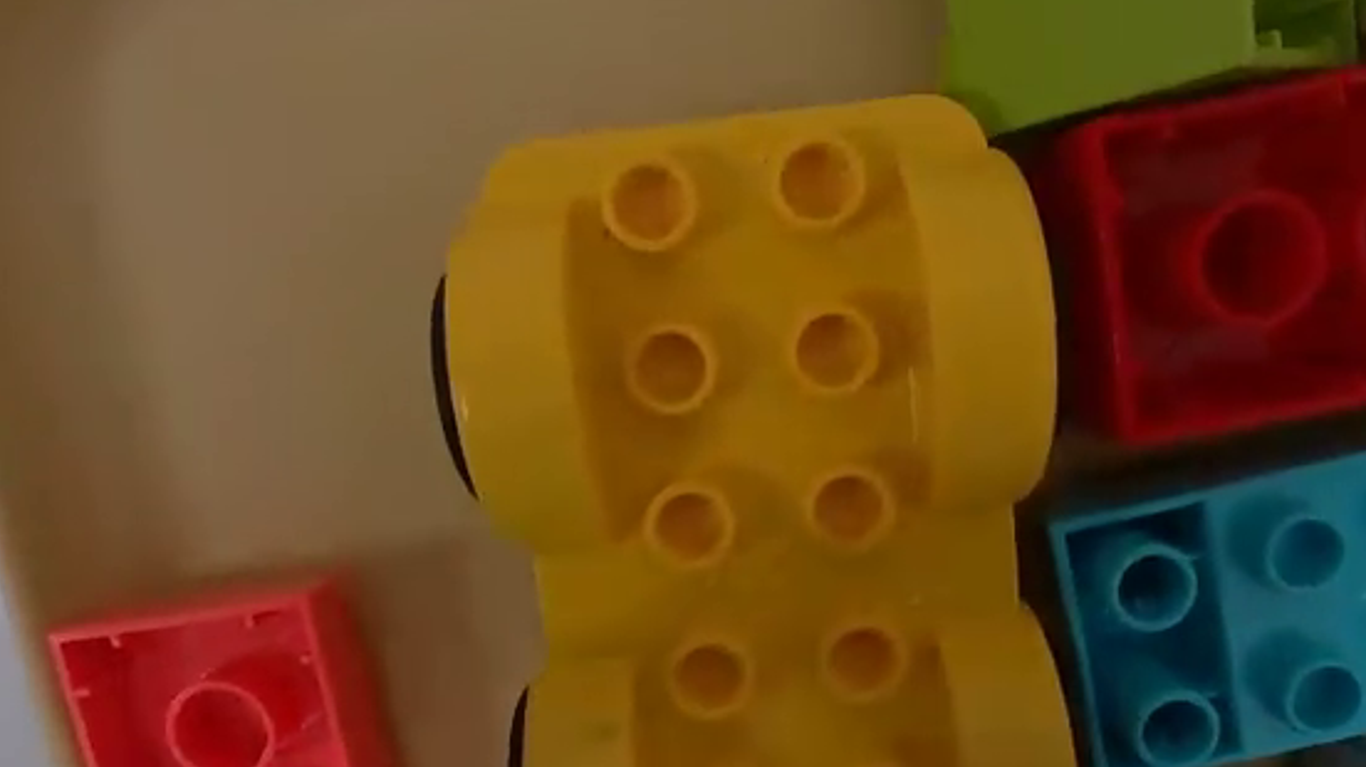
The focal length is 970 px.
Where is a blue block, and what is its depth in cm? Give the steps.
Pixel: (1307, 604)
Edge pixels: (1280, 470), (1338, 739)
Size in the image = sqrt((1338 - 1280)^2 + (739 - 470)^2) = 275 px
True size: about 3.0 cm
Distance from the camera = focal length * true size / size in the image = 970 * 3.0 / 275 = 10.6 cm
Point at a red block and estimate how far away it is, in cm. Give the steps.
Pixel: (1280, 251)
Edge pixels: (1271, 87), (1326, 409)
Size in the image = sqrt((1326 - 1271)^2 + (409 - 87)^2) = 327 px
True size: about 3.2 cm
Distance from the camera = focal length * true size / size in the image = 970 * 3.2 / 327 = 9.5 cm
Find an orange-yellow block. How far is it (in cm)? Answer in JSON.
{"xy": [753, 350], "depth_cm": 9.6}
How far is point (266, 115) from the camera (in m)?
0.114
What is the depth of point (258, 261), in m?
0.116
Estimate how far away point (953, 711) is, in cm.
9.7
